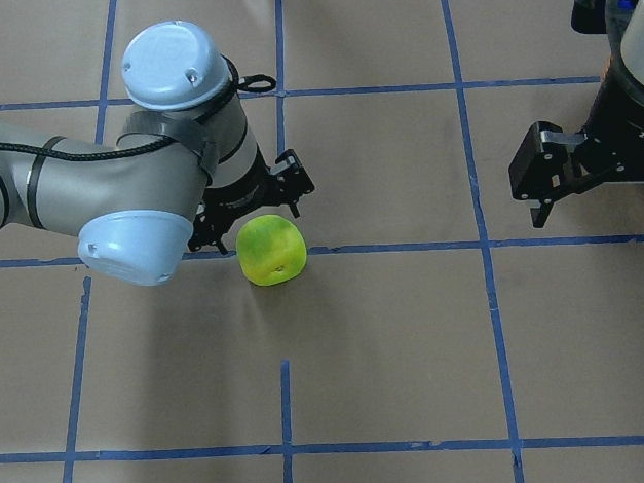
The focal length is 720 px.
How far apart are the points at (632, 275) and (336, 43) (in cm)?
49.4
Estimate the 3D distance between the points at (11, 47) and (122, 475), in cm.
64.2
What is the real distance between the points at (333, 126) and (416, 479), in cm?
45.7
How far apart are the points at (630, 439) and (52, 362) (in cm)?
65.0
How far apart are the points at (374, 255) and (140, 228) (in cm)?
42.9
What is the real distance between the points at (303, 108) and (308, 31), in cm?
13.7
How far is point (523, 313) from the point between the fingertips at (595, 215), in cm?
28.2
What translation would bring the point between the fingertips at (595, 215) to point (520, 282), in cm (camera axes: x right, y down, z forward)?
4.0, 6.0, 28.2
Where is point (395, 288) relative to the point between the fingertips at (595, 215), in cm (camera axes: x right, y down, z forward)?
-10.7, 6.8, 28.9
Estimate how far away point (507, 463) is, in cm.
76.8
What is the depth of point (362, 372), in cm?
81.3
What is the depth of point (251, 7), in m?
1.046
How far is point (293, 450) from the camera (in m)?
0.786
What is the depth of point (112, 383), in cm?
82.9
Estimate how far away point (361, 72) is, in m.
0.989
